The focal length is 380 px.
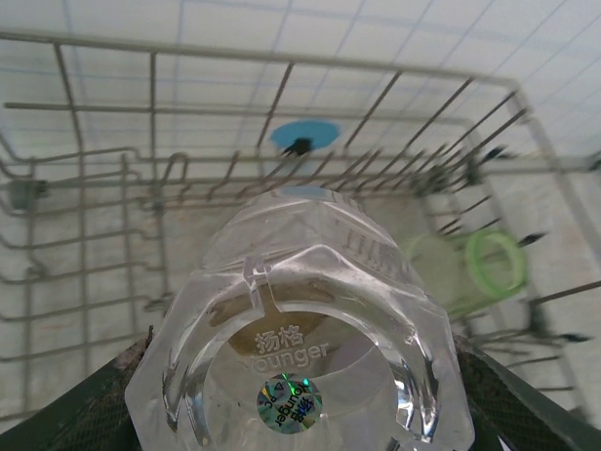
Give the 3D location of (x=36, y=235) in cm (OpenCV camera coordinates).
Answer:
(-24.4, 0.9, 34.7)

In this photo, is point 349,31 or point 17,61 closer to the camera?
point 17,61

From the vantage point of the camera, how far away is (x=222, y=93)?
370 mm

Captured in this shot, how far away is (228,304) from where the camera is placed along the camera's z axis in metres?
0.082

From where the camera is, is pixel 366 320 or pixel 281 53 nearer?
pixel 366 320

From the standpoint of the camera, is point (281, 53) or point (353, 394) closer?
point (353, 394)

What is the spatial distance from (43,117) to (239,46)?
19.0cm

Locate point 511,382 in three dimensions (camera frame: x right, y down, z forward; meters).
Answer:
(0.039, 0.029, 0.070)

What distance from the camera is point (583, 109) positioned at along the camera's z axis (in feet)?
1.866

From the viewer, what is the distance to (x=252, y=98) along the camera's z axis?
385mm

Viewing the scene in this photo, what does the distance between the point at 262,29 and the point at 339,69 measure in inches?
3.71

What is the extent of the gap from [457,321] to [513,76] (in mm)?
299

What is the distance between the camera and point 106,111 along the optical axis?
0.353 metres

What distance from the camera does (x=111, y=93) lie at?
0.335 metres

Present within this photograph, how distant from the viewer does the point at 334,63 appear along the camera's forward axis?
0.371 meters

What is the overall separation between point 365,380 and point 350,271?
26mm

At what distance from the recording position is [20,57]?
284mm

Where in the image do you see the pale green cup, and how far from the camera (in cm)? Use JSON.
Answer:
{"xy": [477, 268], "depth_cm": 32.6}
